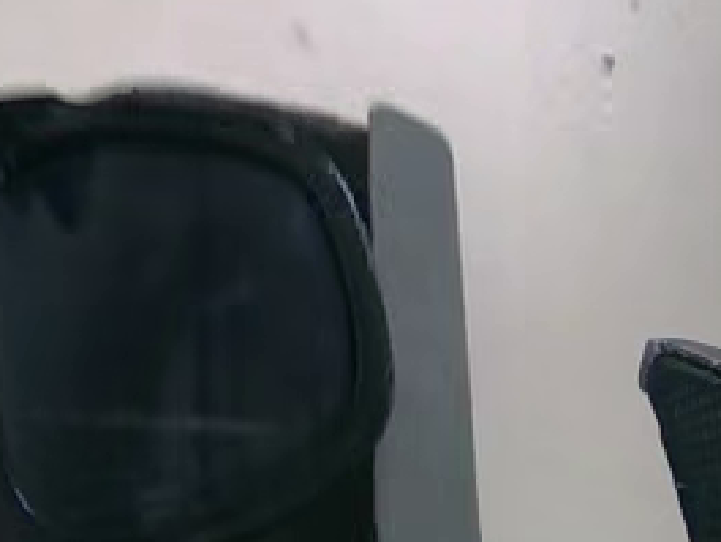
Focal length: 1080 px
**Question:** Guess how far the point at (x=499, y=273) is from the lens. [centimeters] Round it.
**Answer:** That's 19 cm.

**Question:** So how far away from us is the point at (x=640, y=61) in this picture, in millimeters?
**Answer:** Approximately 225 mm.

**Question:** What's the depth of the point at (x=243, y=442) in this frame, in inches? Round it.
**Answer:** It's 5 in away.

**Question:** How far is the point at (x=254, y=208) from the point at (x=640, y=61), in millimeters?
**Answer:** Best guess: 120 mm.

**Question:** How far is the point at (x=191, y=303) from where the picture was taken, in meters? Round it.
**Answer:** Its depth is about 0.13 m.

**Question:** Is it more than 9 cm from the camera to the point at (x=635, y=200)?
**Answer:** yes

